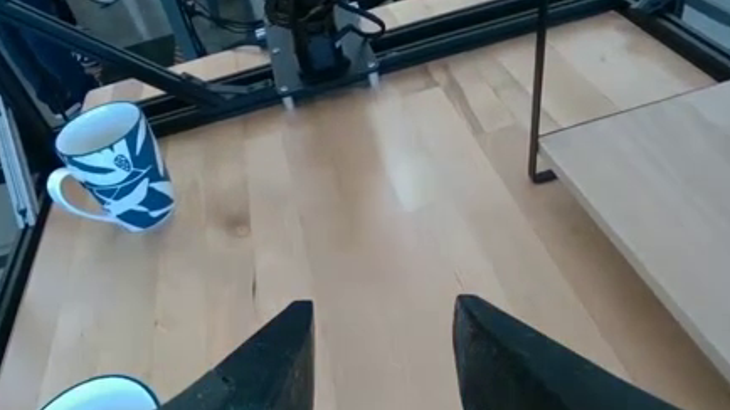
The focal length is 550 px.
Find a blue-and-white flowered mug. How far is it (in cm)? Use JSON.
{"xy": [105, 143], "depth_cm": 48.3}
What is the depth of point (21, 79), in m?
0.64
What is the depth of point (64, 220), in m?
0.60
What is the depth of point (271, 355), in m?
0.08
